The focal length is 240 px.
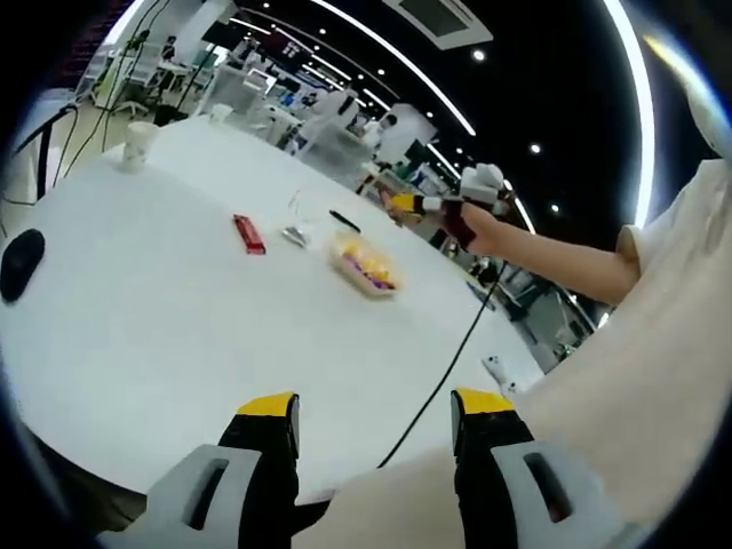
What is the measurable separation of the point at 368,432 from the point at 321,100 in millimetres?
2520

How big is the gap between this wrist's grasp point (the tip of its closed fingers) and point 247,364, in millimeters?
176

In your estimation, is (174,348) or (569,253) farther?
(569,253)

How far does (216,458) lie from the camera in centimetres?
4.8

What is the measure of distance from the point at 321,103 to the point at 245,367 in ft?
7.919

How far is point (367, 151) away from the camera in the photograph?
5.553ft

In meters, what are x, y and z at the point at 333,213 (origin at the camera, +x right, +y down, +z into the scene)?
(-0.116, -0.203, 0.724)

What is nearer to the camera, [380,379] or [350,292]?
[380,379]

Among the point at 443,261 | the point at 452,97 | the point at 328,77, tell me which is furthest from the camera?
the point at 328,77

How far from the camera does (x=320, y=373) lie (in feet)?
0.959

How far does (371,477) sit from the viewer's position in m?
0.212

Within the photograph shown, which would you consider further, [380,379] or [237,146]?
[237,146]

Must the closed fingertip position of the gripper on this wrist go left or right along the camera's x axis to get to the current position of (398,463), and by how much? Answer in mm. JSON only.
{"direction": "right", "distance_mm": 38}

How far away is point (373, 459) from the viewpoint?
9.28 inches

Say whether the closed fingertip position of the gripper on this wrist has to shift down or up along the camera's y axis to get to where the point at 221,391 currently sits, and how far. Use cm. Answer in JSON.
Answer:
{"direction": "down", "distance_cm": 6.0}

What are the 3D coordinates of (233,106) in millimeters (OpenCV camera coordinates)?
(-967, -1214, 1182)

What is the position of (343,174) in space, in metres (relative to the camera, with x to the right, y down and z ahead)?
(-0.220, -0.837, 1.806)

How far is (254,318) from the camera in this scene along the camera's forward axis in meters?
0.283

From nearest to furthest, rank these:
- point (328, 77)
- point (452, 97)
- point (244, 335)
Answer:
point (244, 335) < point (452, 97) < point (328, 77)

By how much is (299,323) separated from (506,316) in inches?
73.24

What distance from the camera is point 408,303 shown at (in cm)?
63.6

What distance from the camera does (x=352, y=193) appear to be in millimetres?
1162

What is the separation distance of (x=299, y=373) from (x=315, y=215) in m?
0.484

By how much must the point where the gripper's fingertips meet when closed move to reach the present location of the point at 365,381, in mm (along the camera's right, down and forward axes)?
(-6, 99, 209)

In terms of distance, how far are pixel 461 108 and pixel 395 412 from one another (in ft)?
15.614

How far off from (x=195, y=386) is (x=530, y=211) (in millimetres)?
5911

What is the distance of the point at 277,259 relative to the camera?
0.402 meters
